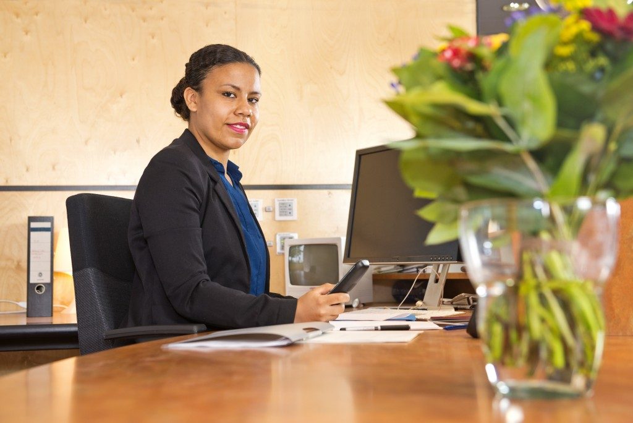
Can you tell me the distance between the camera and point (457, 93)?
1.98 feet

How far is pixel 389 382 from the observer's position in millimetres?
676

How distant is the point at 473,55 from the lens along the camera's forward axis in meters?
0.60

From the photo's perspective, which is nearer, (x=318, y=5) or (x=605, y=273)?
(x=605, y=273)

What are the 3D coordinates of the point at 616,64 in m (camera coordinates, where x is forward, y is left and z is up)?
(0.58, -0.24, 0.12)

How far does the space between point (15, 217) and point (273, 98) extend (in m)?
1.34

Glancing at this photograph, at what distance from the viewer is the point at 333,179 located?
11.4 feet

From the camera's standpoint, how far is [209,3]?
11.4 ft

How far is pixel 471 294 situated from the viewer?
2.47 m

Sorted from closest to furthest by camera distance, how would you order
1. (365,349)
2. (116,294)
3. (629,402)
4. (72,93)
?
1. (629,402)
2. (365,349)
3. (116,294)
4. (72,93)

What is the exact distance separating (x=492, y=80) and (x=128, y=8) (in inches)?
124

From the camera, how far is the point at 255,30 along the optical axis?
11.5ft

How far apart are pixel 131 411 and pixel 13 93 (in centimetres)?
310

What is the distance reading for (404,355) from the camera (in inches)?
34.9

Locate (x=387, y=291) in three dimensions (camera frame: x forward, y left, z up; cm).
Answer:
(300, -30, -34)

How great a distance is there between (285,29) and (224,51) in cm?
143

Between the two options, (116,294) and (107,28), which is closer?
(116,294)

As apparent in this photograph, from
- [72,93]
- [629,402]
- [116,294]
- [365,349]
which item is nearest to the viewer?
[629,402]

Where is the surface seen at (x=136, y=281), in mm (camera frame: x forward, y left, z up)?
(1810, 462, -178)

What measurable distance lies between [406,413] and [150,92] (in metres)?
3.07

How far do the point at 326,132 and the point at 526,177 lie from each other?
2.92 meters

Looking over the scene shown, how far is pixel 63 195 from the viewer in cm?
330

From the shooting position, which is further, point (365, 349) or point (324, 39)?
point (324, 39)
